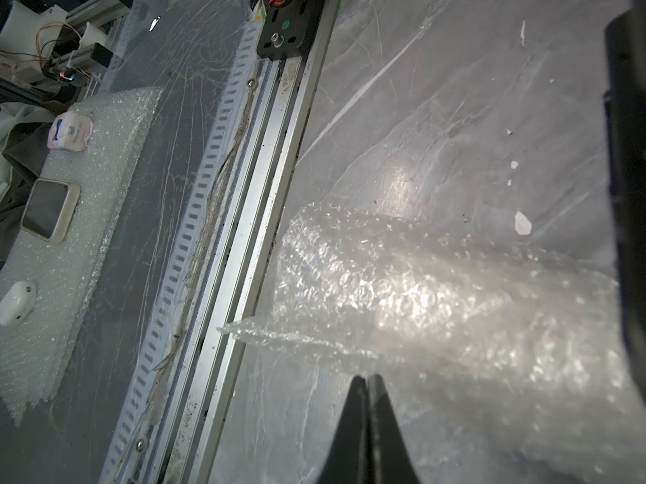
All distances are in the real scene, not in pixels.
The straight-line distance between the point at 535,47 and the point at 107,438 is 20 inches.
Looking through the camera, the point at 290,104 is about 11 inches away.
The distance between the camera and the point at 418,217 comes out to 7 inches.
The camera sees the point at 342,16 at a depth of 10 inches.
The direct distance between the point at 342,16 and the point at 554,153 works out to 9 inches.
